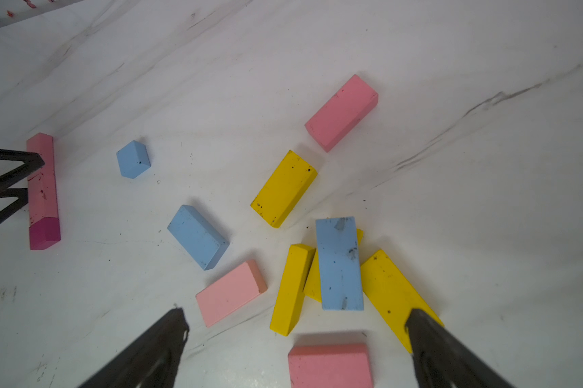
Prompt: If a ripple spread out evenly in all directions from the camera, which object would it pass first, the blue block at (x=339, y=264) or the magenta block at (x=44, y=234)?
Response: the blue block

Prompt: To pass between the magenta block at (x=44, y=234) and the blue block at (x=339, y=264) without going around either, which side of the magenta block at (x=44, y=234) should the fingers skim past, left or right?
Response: right

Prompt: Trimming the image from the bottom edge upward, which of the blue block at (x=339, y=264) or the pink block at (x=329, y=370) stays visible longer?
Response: the blue block

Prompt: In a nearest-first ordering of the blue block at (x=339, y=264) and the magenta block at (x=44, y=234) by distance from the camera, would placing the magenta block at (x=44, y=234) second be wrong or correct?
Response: correct

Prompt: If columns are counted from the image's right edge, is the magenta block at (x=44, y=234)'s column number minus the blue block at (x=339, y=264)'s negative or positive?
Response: positive

